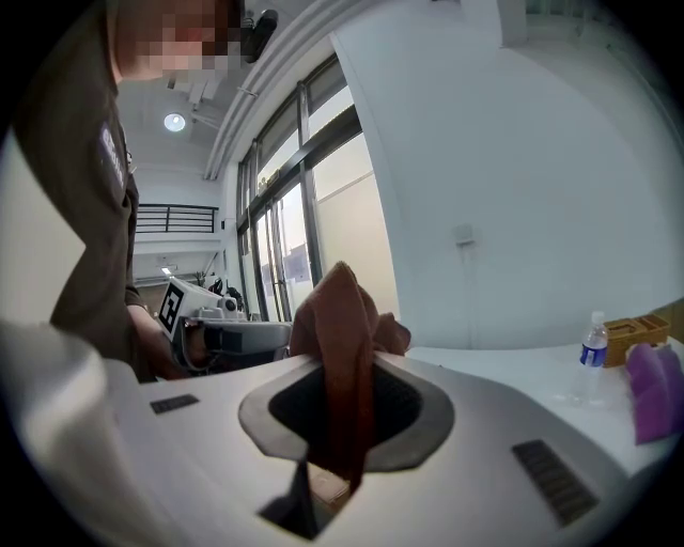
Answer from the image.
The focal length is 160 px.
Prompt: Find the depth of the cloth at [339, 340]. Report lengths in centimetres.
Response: I'd say 8.9 cm.

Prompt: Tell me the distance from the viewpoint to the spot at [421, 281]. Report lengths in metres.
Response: It's 0.742 m away.

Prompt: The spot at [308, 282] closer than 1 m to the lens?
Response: Nope

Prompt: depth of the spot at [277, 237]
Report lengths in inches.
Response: Roughly 80.1 in.

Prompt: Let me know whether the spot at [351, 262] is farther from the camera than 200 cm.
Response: Nope

